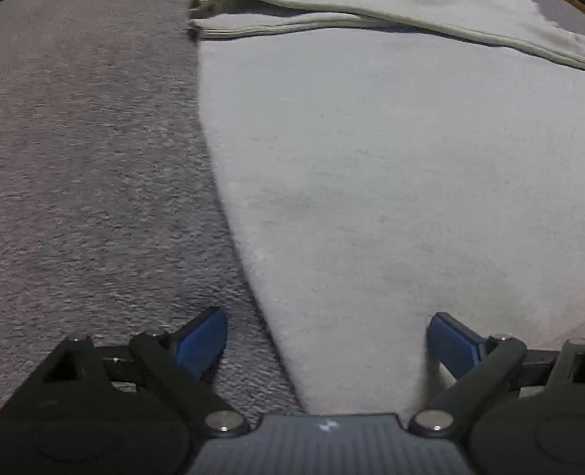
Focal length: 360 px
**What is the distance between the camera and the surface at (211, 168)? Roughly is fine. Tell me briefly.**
Looks like 19 cm.

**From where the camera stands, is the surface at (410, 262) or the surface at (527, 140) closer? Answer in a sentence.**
The surface at (410, 262) is closer.

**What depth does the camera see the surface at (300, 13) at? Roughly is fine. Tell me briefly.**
Depth: 30 cm.

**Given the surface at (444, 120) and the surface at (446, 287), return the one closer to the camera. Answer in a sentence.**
Pretty sure it's the surface at (446, 287).

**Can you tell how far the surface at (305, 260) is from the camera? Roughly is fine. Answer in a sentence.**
The camera is 16 cm from the surface at (305, 260).

